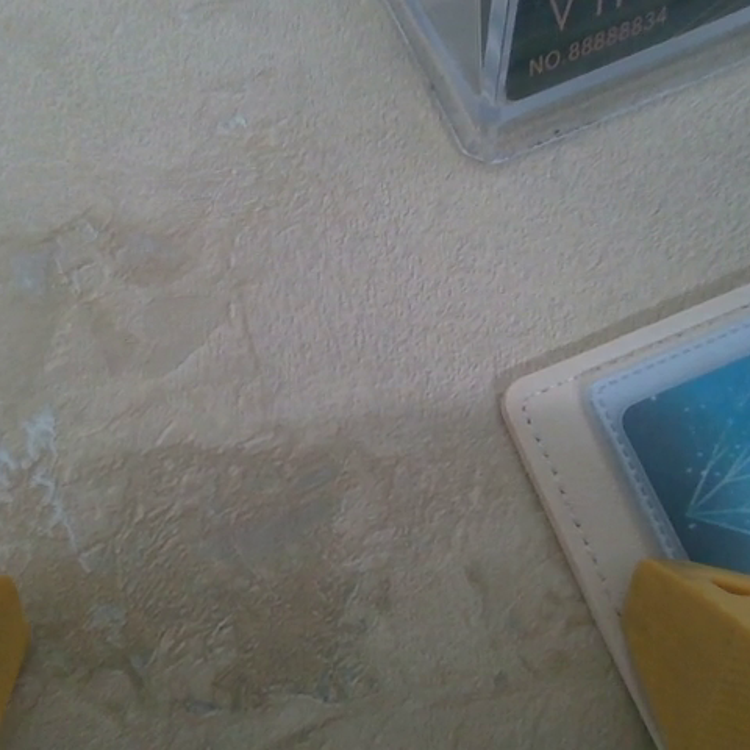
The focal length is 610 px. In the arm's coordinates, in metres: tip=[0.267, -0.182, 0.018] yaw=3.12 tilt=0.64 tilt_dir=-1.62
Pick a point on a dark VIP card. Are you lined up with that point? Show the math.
Dark VIP card: at (563, 38)
Where the gripper would land if lowered vertically: (317, 588)
Gap right in the image ≈ 0.038 m
Gap up in the image ≈ 0.086 m
Image right, in the arm's axes = (cos(yaw), sin(yaw)) = (cos(3.12), sin(3.12)) = (-1.000, 0.022)
Image up, in the arm's axes = (-sin(yaw), cos(yaw)) = (-0.022, -1.000)
Move = gap right × image right + gap up × image up = 0.038 × (-1.000, 0.022) + 0.086 × (-0.022, -1.000) = (-0.040, -0.085) m
New position = tip + move = (0.267, -0.182) + (-0.040, -0.085) = (0.227, -0.267) m
Distance to move = √((-0.040)² + (-0.085)²) = 0.094 m
Lined up (within 0.02 m)? 0.094 ≥ 0.02, so no
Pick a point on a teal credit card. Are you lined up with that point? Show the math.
Teal credit card: at (713, 421)
Where the gripper would land if lowered vertically: (317, 588)
Gap right in the image ≈ 0.063 m
Gap up in the image ≈ 0.027 m
Image right, in the arm's axes = (cos(yaw), sin(yaw)) = (cos(3.12), sin(3.12)) = (-1.000, 0.022)
Image up, in the arm's axes = (-sin(yaw), cos(yaw)) = (-0.022, -1.000)
Move = gap right × image right + gap up × image up = 0.063 × (-1.000, 0.022) + 0.027 × (-0.022, -1.000) = (-0.064, -0.026) m
New position = tip + move = (0.267, -0.182) + (-0.064, -0.026) = (0.203, -0.208) m
Distance to move = √((-0.064)² + (-0.026)²) = 0.069 m
Lined up (within 0.02 m)? 0.069 ≥ 0.02, so no
